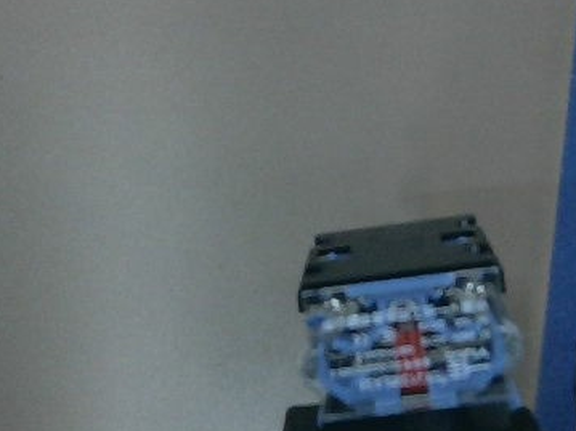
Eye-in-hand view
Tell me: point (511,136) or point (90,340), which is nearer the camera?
point (511,136)

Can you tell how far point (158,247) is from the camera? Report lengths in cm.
19.3 centimetres

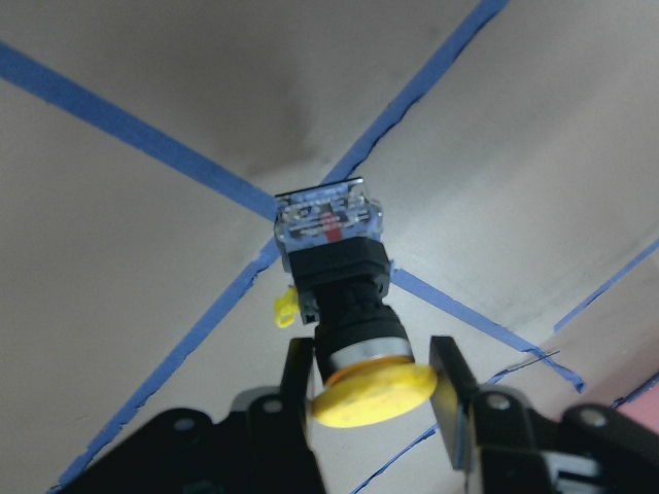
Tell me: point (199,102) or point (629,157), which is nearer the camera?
point (199,102)

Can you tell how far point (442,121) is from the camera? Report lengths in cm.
20.0 centimetres

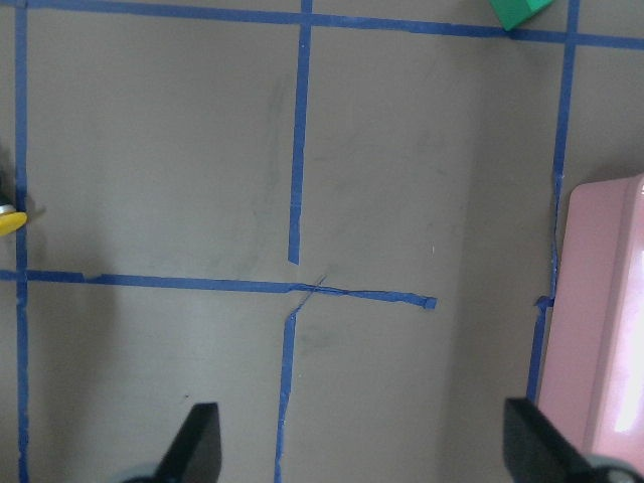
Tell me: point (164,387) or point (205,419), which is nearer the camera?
point (205,419)

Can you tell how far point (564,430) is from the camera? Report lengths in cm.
40.2 centimetres

